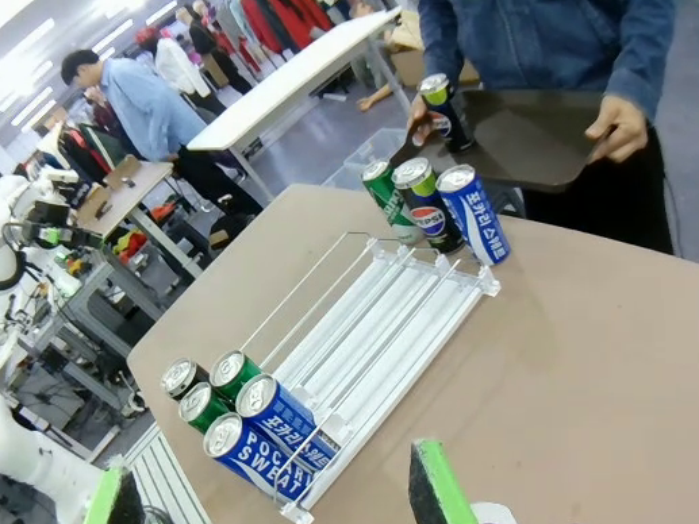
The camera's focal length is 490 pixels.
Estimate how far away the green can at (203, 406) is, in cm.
57.6
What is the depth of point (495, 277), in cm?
60.9
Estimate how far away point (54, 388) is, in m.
3.274
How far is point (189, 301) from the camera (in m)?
1.096
